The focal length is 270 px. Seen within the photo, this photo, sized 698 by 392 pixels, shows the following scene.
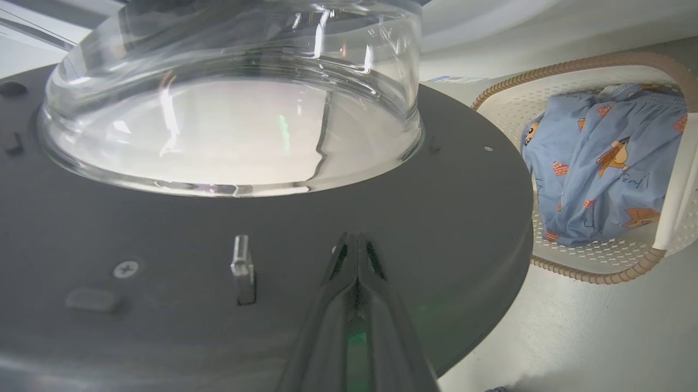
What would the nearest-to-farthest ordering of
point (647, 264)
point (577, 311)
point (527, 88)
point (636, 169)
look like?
1. point (647, 264)
2. point (636, 169)
3. point (527, 88)
4. point (577, 311)

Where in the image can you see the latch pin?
(240, 267)

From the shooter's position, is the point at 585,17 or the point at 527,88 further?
the point at 527,88

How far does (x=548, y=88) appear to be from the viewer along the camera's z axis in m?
0.375

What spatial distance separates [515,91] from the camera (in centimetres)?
40.3

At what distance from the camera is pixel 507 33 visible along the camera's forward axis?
31.5 centimetres

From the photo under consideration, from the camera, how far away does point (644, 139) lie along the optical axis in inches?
10.45

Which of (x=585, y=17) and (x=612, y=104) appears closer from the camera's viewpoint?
(x=585, y=17)

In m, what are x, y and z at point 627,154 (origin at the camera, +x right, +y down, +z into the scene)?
(0.309, -0.044, 0.284)

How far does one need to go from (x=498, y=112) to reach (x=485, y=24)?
16.3cm

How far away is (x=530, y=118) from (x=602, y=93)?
0.345ft

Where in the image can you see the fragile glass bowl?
(234, 109)

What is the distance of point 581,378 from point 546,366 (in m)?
0.066

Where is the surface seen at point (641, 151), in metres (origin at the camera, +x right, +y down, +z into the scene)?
(0.310, -0.046, 0.270)

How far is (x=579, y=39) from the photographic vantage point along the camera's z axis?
0.313 m

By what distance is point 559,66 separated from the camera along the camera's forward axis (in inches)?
13.06

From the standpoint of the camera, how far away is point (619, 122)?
0.289m

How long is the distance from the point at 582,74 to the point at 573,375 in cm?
49.6

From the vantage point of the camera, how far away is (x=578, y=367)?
443 mm
